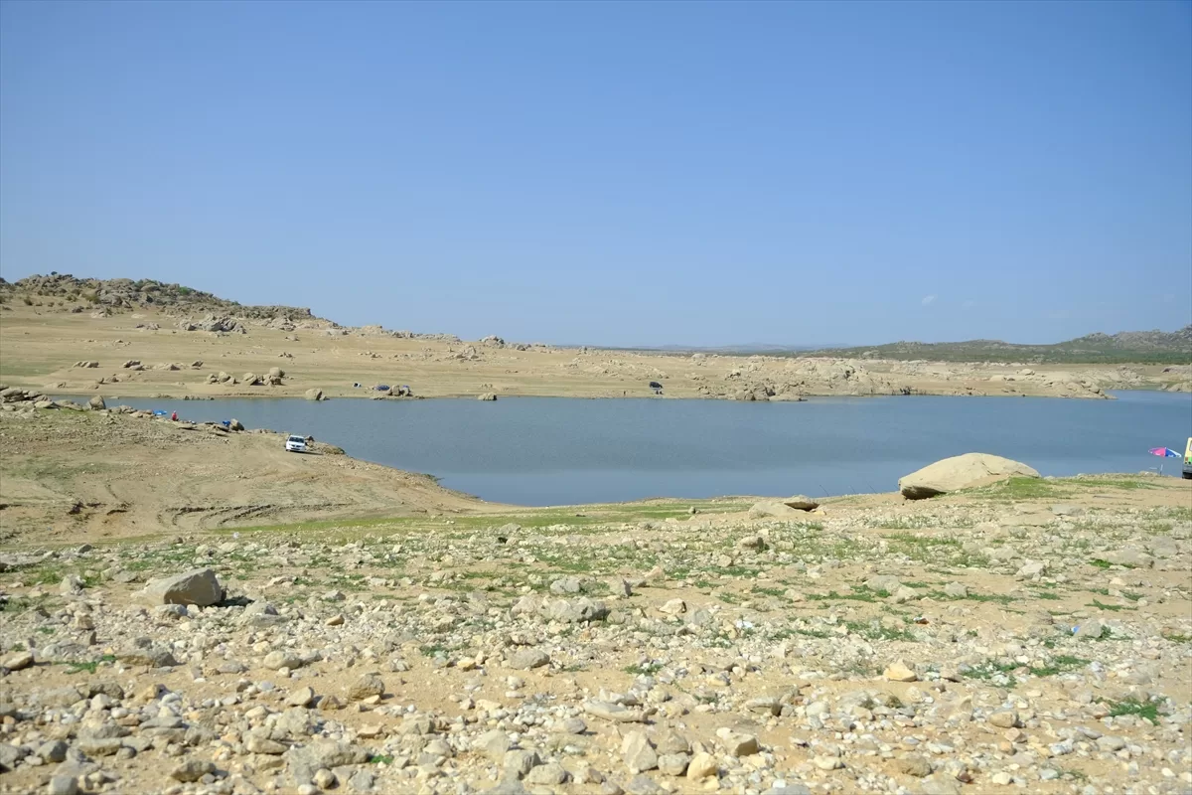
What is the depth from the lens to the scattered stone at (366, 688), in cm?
829.7
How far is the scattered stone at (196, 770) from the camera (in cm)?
640.6
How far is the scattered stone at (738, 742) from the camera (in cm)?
740.2
